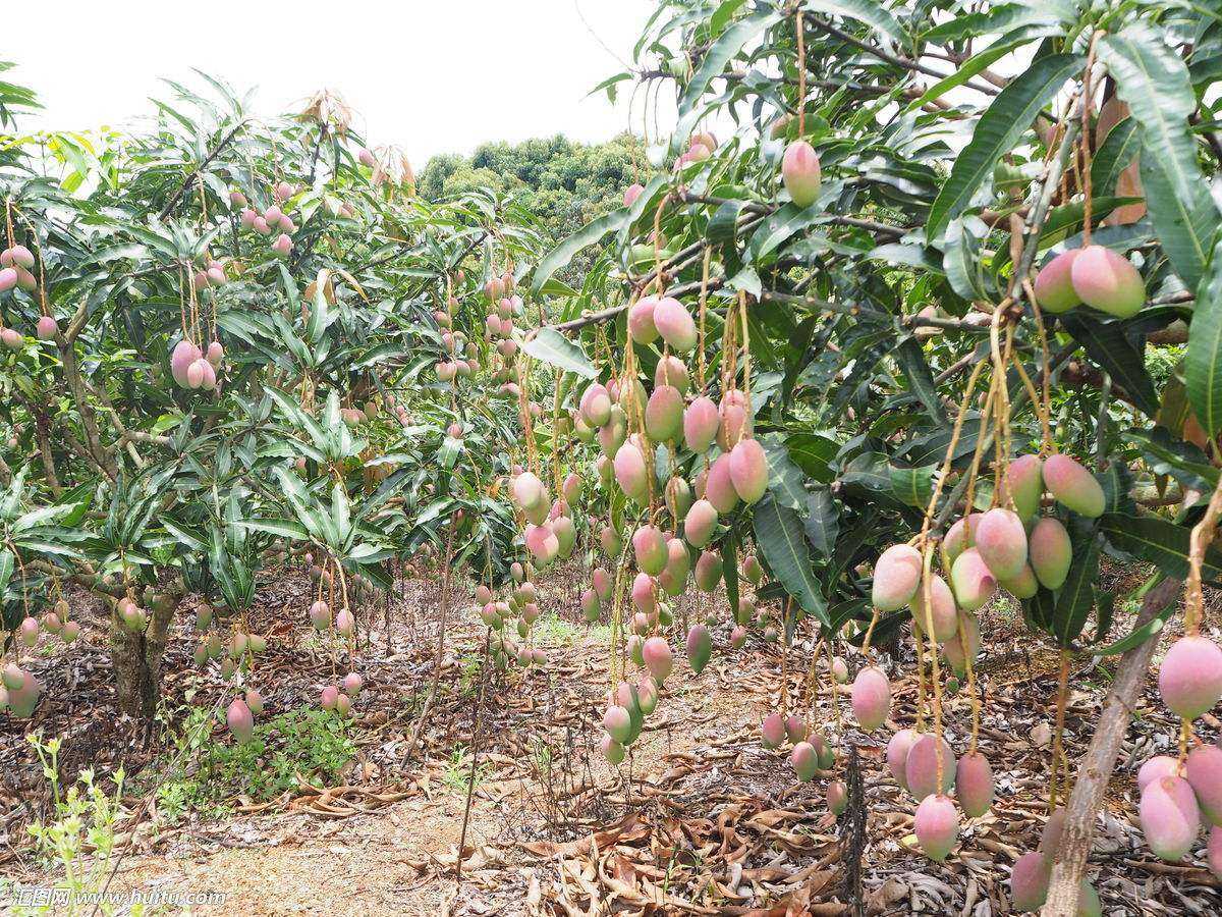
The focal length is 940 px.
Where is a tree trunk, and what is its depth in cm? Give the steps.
Pixel: (142, 658)
Endpoints: (128, 715), (161, 592)
Size in pixels = √((161 − 128)² + (715 − 592)²) = 127 px
Real size ≈ 43.7 cm
Distance from the camera = focal length × real size / size in pixels = 940 × 43.7 / 127 = 323.4 cm
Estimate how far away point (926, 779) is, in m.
0.885
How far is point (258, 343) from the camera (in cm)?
274.1
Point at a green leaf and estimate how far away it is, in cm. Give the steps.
Pixel: (998, 135)
Endpoints: (925, 234), (1062, 54)
Size in pixels = √((1062 − 925)² + (234 − 54)²) = 226 px
Real size ≈ 21.6 cm
Distance from the camera = focal length × real size / size in pixels = 940 × 21.6 / 226 = 89.8 cm
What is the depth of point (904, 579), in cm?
83.6
